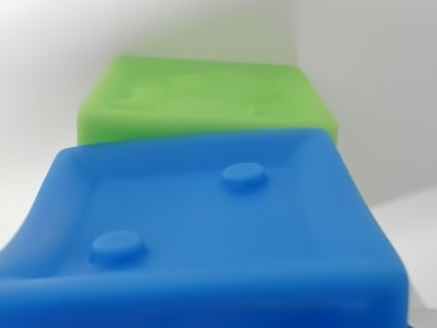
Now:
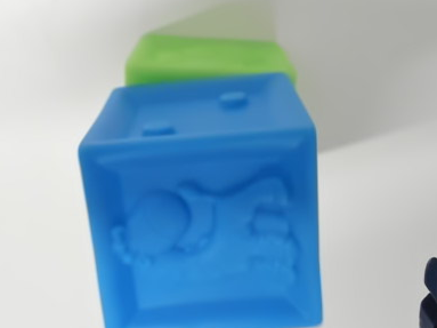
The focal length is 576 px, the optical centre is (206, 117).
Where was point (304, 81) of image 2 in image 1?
[331, 122]
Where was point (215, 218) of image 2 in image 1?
out of view
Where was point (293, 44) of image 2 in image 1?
[319, 72]
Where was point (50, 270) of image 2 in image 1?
out of view
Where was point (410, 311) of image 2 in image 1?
out of view
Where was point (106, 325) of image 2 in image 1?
out of view
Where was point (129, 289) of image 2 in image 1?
out of view
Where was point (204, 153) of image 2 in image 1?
[193, 304]
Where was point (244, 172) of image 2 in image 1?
out of view
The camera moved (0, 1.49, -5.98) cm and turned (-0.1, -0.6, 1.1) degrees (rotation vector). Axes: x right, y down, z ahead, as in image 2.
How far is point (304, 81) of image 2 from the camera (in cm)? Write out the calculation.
Match in image 1: (331, 122)
Lens distortion: small
Corrected for the turn = (331, 122) rotated by (0.1, 0.6, -1.1) degrees = (337, 119)
Parallax in y = 119 - 81 = 38 px
Pixels from centre = 119 - 117 = 2 px
Depth = (focal length × move down - pixels from centre × move ahead) / parallax = (576 × 1.49 - 2 × (-5.98)) / 38 = (858.24 - (-11.96)) / 38 = 870.2 / 38 = 22.9 cm
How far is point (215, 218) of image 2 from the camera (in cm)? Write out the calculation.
Match in image 1: out of view, so can't triangulate
Depth ≈ 13.7 cm
